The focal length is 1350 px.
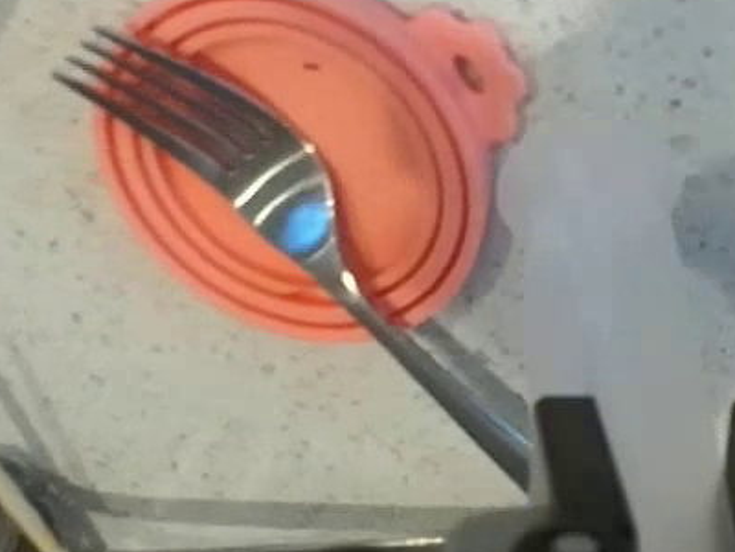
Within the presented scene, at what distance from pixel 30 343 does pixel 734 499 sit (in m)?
0.257

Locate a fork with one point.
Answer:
(287, 192)

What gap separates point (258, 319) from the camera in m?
0.327

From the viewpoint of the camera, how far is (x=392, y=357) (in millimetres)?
336

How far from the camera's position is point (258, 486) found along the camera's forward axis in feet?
1.256

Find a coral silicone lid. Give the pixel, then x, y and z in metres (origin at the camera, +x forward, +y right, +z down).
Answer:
(388, 138), at (0.290, 0.005, -0.029)

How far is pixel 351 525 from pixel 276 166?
0.125 metres

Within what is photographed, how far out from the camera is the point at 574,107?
10.92 inches

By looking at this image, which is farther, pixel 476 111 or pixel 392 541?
pixel 392 541

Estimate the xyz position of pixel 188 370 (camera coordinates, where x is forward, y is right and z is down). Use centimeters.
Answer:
(36.5, -4.8, 2.6)

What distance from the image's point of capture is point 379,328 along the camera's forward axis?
30.5 cm

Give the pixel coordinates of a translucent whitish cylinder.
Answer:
(605, 269)

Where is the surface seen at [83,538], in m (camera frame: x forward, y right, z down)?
(0.426, -0.089, 0.083)

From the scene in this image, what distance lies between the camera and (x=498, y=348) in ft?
1.055

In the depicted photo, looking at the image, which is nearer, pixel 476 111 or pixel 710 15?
pixel 710 15

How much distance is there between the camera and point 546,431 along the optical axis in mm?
157

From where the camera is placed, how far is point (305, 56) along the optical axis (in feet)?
0.940

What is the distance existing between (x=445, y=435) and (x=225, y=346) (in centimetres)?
6.2
